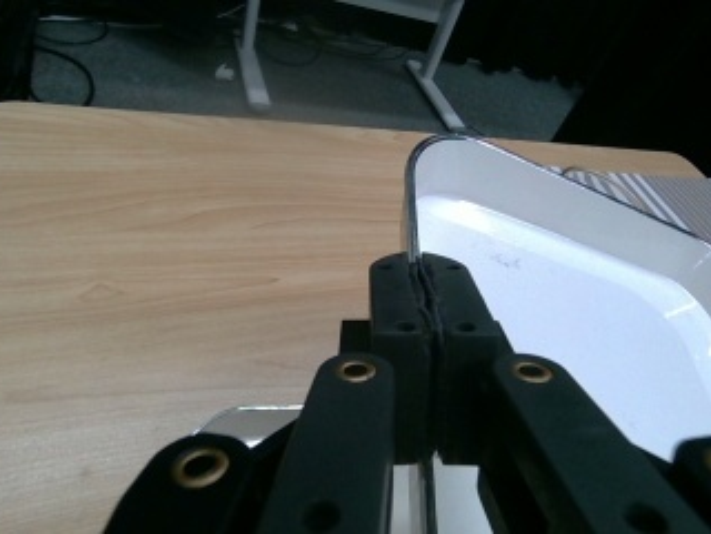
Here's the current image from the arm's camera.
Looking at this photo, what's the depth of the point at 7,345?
Depth: 9.6 inches.
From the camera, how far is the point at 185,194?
Close to 13.6 inches.
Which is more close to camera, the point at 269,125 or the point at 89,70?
The point at 269,125.
